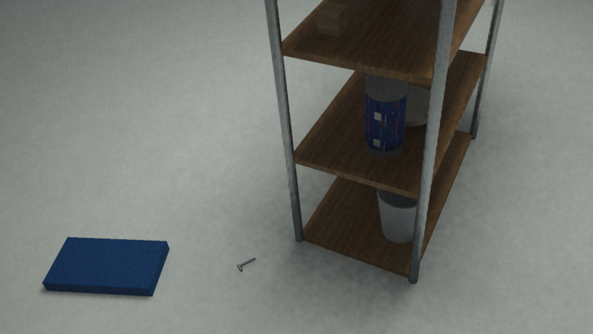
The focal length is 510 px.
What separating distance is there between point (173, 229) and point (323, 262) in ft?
1.00

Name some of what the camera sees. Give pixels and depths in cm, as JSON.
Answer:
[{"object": "box", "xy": [108, 266], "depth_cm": 91.2}, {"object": "bottle", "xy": [384, 116], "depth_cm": 73.6}]

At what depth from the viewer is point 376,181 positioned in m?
0.76

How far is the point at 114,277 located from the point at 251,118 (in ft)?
1.67

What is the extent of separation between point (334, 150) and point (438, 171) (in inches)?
12.70

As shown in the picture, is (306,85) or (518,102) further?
(306,85)

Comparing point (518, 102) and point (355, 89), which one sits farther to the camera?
point (518, 102)

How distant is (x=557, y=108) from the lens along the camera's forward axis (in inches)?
46.14

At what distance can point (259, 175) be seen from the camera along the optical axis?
1.09 meters

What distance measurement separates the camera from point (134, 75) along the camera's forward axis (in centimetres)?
142.7

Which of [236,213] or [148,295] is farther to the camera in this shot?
[236,213]

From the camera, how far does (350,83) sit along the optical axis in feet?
3.11

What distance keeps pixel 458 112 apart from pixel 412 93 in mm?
83

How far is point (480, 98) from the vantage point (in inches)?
41.02

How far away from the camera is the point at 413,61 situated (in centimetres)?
62.7

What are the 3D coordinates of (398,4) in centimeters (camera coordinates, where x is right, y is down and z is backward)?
(14.8, -23.4, -73.8)

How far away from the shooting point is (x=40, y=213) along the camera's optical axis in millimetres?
1061

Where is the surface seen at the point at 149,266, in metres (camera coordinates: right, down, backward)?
(-0.260, 0.176, -0.906)
